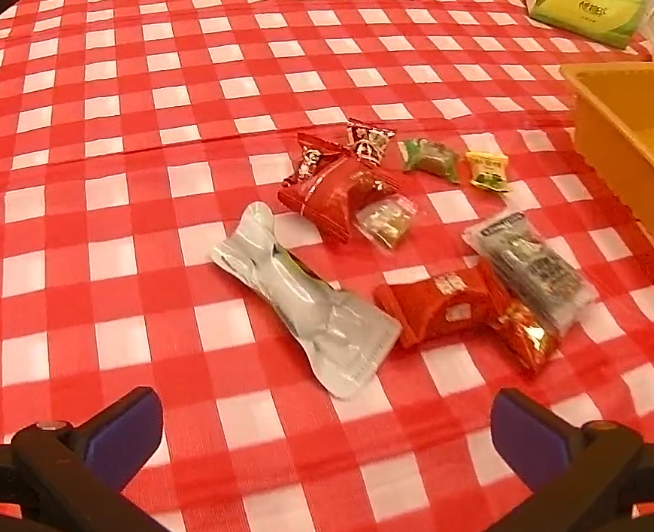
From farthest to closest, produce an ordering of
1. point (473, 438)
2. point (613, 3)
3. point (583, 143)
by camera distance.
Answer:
1. point (613, 3)
2. point (583, 143)
3. point (473, 438)

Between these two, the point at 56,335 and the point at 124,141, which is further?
the point at 124,141

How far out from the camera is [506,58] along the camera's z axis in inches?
20.82

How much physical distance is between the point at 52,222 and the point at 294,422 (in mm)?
195

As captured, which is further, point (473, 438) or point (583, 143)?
point (583, 143)

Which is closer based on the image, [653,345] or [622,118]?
[653,345]

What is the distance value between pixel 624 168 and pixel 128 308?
1.188 ft

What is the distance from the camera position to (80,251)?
0.310m

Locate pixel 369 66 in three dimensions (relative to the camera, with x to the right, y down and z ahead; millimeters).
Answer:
(38, -177, 478)

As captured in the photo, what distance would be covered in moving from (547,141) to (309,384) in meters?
0.299

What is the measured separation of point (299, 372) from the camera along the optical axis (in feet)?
0.931

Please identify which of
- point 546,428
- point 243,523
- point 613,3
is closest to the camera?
point 546,428

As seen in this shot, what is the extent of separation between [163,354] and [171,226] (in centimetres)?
8.8

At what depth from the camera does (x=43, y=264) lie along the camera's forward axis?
0.302 m

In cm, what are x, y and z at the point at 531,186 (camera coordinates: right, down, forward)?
(15.3, -5.9, 39.8)

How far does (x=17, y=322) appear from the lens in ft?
0.907

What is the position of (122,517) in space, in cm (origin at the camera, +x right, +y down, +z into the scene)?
(-2.8, 3.4, 6.7)

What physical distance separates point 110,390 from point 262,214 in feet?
0.411

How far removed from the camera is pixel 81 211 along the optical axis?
0.329 metres

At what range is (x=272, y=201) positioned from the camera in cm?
35.5

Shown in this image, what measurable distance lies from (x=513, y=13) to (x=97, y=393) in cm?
61.6

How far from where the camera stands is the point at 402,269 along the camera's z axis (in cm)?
33.5

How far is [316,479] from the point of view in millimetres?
247
